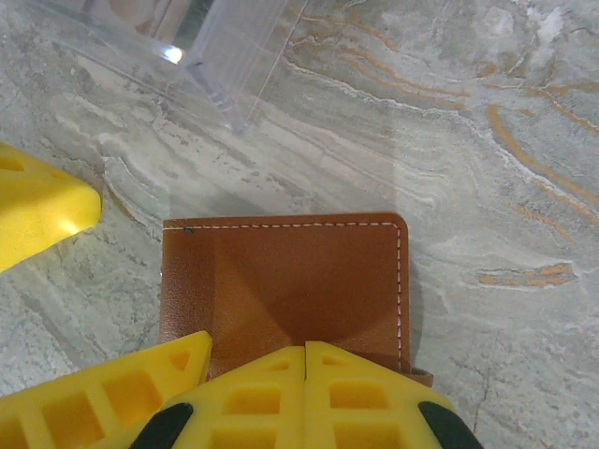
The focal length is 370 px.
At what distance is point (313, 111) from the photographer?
120 millimetres

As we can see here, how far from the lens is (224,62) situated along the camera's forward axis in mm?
129

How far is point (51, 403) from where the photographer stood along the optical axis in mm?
64

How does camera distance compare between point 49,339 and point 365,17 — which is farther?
point 49,339

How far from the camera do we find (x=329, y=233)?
0.10 m

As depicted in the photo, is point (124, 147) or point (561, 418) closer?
point (561, 418)

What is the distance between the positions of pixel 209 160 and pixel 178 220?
0.03 meters

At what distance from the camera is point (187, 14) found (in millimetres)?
133

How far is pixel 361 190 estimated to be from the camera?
4.51 inches

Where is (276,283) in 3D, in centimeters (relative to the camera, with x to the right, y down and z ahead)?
(-0.7, 1.7, 10.4)

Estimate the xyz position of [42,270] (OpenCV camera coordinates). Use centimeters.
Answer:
(-10.3, 1.8, 14.5)

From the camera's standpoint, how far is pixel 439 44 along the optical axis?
111 millimetres

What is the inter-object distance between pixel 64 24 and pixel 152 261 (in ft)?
0.34

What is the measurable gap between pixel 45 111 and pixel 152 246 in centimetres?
7.6

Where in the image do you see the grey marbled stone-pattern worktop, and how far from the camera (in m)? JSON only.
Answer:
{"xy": [487, 140], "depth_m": 0.106}

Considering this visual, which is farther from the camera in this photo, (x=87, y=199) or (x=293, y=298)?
(x=87, y=199)

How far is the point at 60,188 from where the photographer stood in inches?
4.95

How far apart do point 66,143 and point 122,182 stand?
0.104 feet
